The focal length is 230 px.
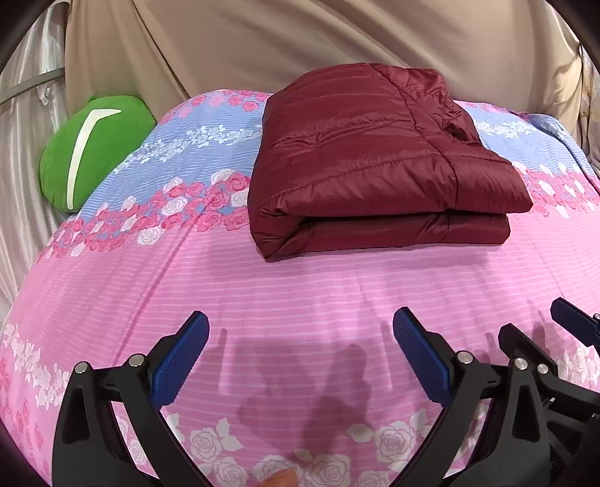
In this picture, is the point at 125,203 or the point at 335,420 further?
the point at 125,203

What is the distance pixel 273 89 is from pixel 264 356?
1.733 ft

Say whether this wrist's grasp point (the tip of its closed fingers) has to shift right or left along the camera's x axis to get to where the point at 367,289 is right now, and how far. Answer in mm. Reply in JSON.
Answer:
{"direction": "right", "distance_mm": 50}

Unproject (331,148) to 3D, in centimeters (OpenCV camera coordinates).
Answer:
(2.7, -7.5, 16.3)

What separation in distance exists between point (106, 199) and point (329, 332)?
479 mm

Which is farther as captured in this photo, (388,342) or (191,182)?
(191,182)

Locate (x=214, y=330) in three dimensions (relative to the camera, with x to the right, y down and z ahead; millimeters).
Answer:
(-57, 58, 150)

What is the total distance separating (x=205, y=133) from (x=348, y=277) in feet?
1.26

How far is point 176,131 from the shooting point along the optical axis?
401 mm

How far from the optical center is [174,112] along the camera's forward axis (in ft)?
1.39

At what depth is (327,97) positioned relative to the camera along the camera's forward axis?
8.25 inches

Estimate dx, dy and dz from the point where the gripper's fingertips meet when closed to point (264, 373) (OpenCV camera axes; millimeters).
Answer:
(-19, 41, -5)

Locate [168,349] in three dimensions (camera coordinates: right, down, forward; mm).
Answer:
(-49, 39, 74)

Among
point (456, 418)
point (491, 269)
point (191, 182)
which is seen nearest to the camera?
point (456, 418)

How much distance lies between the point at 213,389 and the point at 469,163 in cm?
23.4

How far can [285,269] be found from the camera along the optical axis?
0.587 feet

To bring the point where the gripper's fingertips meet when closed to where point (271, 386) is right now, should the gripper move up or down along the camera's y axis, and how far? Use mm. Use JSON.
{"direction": "down", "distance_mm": 46}

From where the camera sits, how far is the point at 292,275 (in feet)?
0.57

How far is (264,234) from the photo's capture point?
17.3cm

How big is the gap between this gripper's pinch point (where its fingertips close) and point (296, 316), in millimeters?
23

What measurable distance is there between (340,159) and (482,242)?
0.14m

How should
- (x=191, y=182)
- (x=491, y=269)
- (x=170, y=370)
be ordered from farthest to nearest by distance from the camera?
(x=191, y=182) > (x=491, y=269) > (x=170, y=370)

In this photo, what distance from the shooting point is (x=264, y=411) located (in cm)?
10.8

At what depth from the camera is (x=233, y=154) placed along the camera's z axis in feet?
1.08

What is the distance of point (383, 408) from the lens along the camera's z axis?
0.10 m

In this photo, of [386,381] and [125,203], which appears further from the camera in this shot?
[125,203]

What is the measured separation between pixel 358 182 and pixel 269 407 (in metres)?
0.15
